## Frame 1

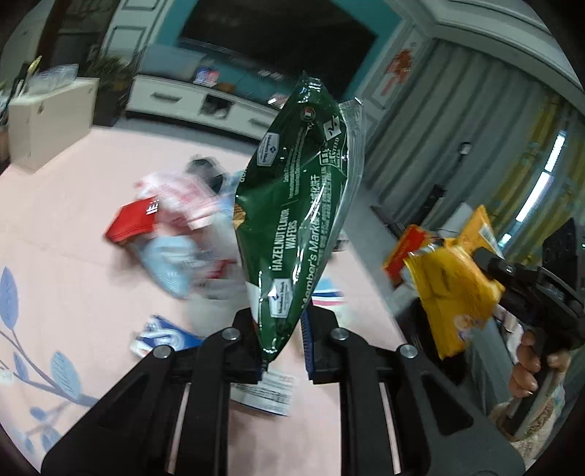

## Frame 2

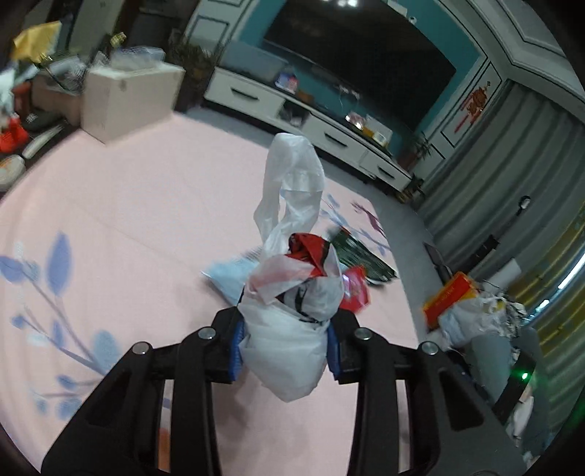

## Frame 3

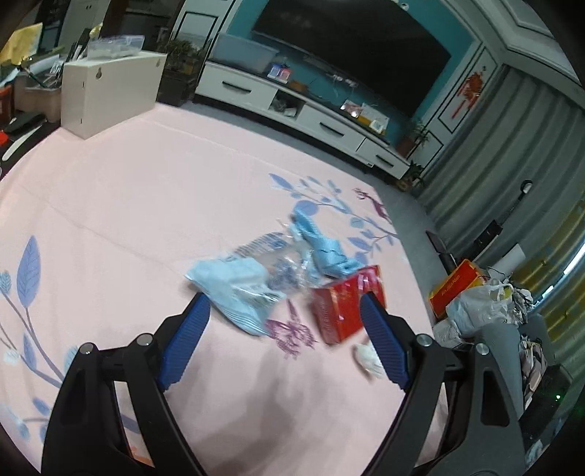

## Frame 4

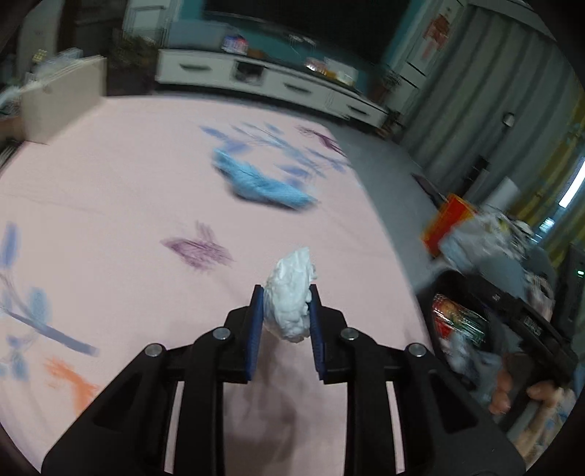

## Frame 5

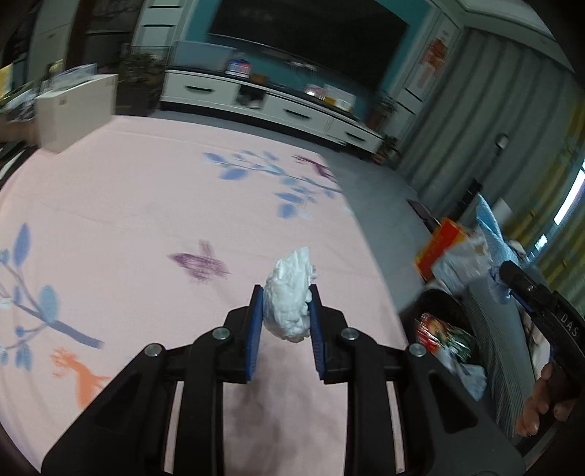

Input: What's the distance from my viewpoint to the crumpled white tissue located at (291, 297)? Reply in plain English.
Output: I'd estimate 11.0cm.
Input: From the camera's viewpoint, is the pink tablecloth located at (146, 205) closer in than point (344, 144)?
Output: yes
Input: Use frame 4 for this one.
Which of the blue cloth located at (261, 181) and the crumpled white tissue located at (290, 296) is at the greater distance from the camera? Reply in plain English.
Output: the blue cloth
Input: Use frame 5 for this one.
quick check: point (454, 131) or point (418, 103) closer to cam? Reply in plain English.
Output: Point (454, 131) sits closer.
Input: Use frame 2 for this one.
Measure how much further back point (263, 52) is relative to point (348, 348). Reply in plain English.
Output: It's 119.6cm deeper.
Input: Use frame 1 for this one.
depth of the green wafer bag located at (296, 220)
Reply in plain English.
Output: 8.6cm.
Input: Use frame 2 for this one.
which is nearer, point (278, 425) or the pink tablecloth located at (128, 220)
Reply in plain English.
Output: point (278, 425)
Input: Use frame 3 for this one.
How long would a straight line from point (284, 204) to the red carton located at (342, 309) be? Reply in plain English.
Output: roughly 17.2cm
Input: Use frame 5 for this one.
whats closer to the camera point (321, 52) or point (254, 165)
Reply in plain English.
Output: Closer: point (254, 165)
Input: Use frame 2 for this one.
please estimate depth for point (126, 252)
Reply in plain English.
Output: It's 18.5cm away.
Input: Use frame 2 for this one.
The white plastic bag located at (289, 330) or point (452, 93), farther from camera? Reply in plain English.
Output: Point (452, 93) is more distant.
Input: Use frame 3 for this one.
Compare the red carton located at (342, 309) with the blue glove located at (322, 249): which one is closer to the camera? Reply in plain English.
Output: The red carton.
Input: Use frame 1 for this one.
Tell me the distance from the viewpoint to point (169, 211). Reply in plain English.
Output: 21.0cm from the camera.
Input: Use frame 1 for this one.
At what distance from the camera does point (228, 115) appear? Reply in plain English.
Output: The camera is 156.5cm from point (228, 115).
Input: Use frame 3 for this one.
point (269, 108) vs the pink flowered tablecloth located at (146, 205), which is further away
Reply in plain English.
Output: Point (269, 108) sits farther back.
